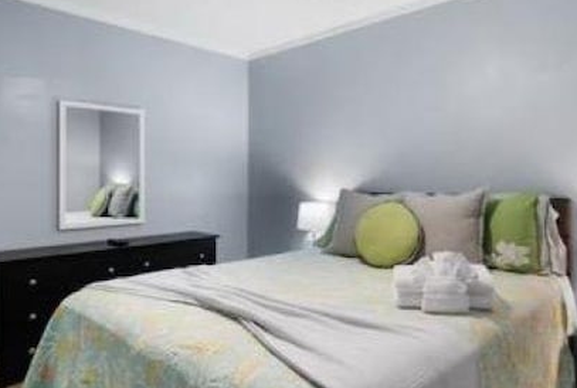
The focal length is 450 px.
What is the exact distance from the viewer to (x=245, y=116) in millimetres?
4311

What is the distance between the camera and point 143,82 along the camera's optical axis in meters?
3.59

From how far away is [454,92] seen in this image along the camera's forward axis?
8.92ft

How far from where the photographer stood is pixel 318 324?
4.22 feet

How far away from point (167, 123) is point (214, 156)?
1.79 ft

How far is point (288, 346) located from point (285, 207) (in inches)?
113

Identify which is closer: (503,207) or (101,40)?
(503,207)

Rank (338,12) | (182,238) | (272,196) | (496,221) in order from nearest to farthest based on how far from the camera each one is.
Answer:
1. (496,221)
2. (338,12)
3. (182,238)
4. (272,196)

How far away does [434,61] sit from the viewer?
2805 mm

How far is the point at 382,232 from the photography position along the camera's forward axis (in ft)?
8.09

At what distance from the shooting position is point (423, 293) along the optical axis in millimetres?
1474

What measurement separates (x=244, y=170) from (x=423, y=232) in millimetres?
2330

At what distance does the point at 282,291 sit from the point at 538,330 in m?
0.93

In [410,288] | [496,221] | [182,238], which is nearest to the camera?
[410,288]

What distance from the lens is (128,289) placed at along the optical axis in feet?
5.93

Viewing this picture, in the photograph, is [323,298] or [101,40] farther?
[101,40]

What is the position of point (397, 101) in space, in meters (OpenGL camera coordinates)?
(0.78, 0.66, -3.10)

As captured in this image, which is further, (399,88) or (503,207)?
(399,88)

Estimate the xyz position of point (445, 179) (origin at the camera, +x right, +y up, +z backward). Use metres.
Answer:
(1.03, 0.10, -2.86)

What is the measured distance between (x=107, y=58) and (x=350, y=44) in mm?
1840

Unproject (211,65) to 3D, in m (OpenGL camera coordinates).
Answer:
(-0.69, 1.17, -4.03)

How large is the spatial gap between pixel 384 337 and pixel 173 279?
1.07 metres

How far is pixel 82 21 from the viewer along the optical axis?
127 inches
